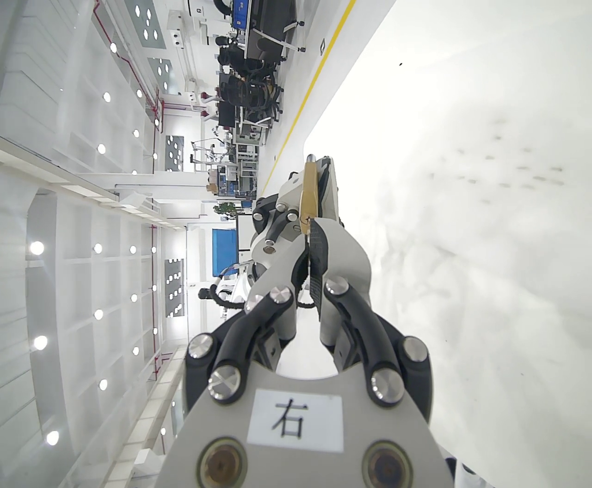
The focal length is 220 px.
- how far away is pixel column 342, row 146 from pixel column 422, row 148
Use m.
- Approximately 0.205 m
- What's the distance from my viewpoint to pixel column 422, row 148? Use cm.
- Approximately 25.9 cm
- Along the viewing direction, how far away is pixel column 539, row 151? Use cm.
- Approximately 15.2 cm
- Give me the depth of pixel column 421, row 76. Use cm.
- Approximately 25.3 cm
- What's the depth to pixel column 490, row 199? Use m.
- Approximately 0.191 m
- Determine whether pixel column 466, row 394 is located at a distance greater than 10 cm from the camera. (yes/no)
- Yes
